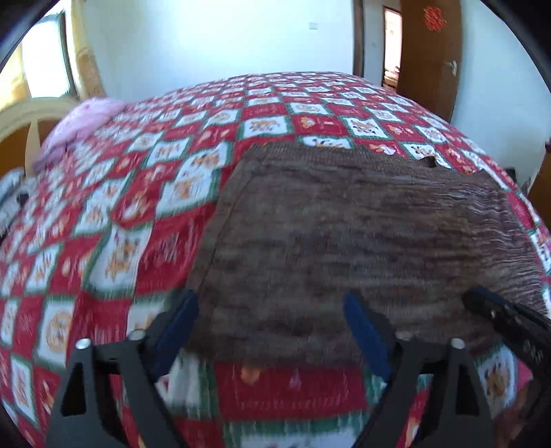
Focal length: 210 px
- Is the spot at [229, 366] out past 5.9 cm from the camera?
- Yes.
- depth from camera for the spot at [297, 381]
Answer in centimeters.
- Depth: 10.7 cm.
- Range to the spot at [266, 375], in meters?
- Close to 0.110 m.
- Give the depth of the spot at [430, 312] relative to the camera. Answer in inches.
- Somewhere near 4.6 in.
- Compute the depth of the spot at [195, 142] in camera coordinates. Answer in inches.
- Close to 13.7 in.
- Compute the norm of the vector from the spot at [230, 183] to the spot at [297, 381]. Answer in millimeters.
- The distance is about 191 mm.
